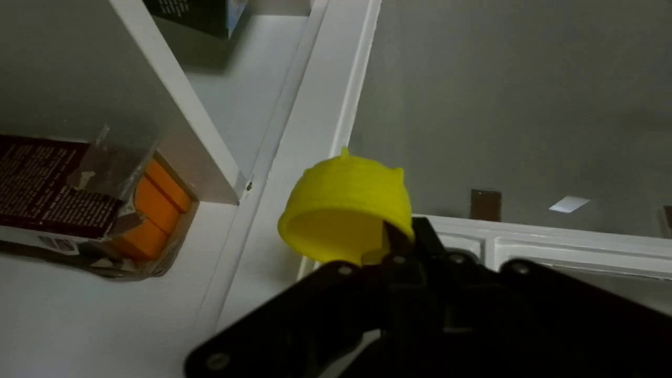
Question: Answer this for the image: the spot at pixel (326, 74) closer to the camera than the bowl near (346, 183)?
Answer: no

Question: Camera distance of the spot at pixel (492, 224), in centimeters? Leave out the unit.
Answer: 28.1

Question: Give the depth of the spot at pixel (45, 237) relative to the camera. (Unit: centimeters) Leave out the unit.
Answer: 27.0

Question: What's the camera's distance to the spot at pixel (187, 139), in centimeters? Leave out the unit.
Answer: 28.0

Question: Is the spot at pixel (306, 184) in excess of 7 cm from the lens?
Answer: yes

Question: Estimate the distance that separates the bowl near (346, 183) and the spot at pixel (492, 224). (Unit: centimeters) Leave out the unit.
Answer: 17.8

